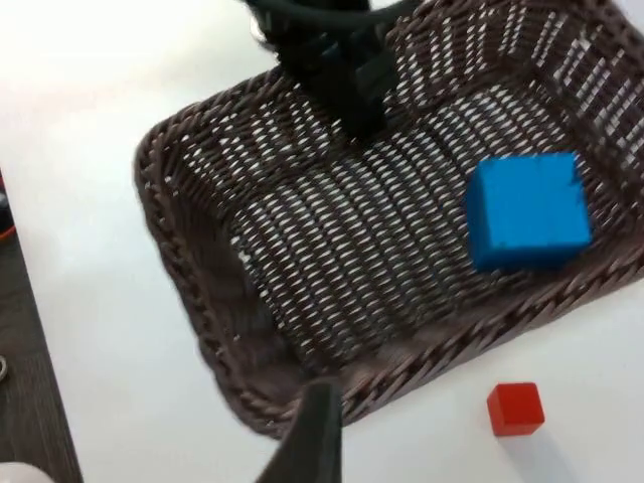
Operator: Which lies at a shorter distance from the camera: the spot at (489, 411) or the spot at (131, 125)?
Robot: The spot at (489, 411).
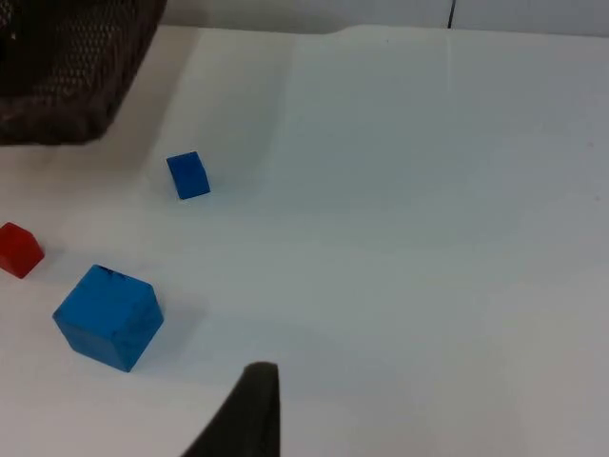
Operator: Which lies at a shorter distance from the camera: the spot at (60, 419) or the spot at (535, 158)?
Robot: The spot at (60, 419).
